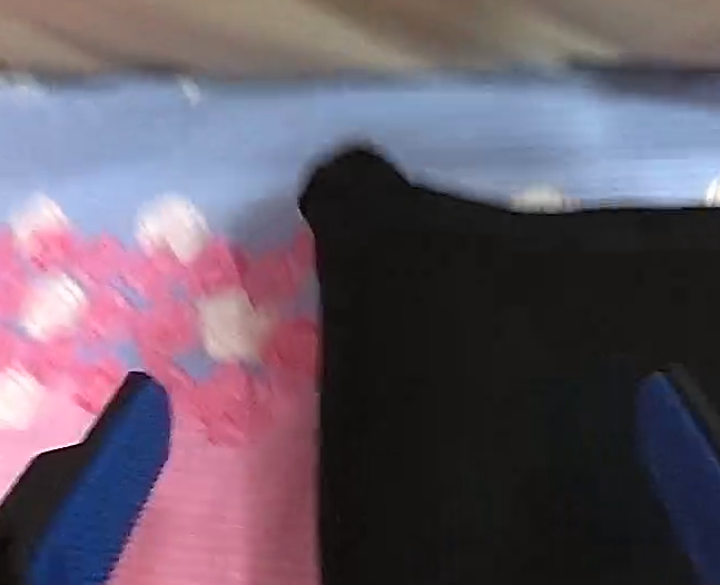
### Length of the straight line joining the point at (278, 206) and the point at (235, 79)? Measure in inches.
4.2

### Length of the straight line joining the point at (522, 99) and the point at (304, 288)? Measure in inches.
6.6

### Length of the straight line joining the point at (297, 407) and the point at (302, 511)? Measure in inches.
1.9

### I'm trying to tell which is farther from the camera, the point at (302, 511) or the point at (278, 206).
point at (278, 206)

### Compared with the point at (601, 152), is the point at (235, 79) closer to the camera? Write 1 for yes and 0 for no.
0

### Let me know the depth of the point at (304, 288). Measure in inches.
13.5

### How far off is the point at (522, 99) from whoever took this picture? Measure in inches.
14.9

